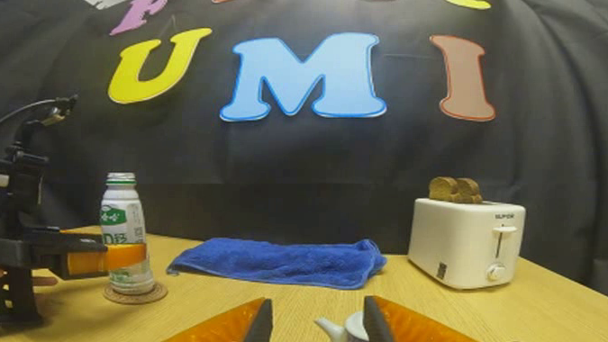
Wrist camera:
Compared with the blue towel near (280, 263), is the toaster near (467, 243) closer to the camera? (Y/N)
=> Y
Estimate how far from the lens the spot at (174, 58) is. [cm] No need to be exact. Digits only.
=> 61
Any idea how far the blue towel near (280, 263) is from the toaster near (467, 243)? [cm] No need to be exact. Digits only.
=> 30
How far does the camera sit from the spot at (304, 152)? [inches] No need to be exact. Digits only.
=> 22
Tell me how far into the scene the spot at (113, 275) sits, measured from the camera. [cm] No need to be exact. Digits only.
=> 26
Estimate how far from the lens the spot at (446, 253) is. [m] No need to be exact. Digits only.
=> 0.35
